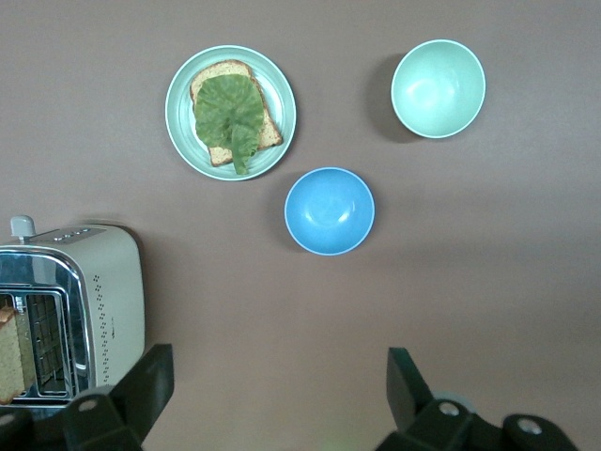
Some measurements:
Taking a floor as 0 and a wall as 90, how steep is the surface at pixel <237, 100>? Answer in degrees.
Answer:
9 deg
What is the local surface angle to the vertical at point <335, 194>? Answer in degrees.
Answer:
68 deg
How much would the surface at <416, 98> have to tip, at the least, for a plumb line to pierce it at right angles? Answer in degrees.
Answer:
7 deg
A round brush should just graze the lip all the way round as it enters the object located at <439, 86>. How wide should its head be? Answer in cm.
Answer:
13 cm
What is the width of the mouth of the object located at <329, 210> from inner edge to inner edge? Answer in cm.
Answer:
12 cm
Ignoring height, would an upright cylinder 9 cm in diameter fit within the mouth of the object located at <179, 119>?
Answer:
yes
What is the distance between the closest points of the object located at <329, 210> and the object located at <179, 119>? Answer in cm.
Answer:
5 cm
